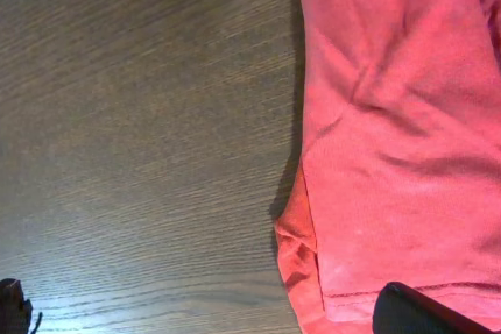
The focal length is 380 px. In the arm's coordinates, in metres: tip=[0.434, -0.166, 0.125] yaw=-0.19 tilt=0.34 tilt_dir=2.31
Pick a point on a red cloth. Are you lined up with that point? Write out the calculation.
Red cloth: at (432, 201)
Spot straight below the gripper: (263, 171)
Gap right in the image ~ 0.087 m
Gap up in the image ~ -0.008 m
Image right, in the arm's axes = (cos(yaw), sin(yaw)) = (cos(-0.19), sin(-0.19)) = (0.982, -0.189)
Image up, in the arm's axes = (-sin(yaw), cos(yaw)) = (0.189, 0.982)
Move = gap right * image right + gap up * image up = 0.087 * (0.982, -0.189) + (-0.008) * (0.189, 0.982) = (0.084, -0.024) m
Target = tip + move = (0.434, -0.166) + (0.084, -0.024) = (0.518, -0.190) m
Length of the move = sqrt(0.084**2 + (-0.024)**2) = 0.087 m
Lined up (within 0.02 m)? 0.087 >= 0.02, so no
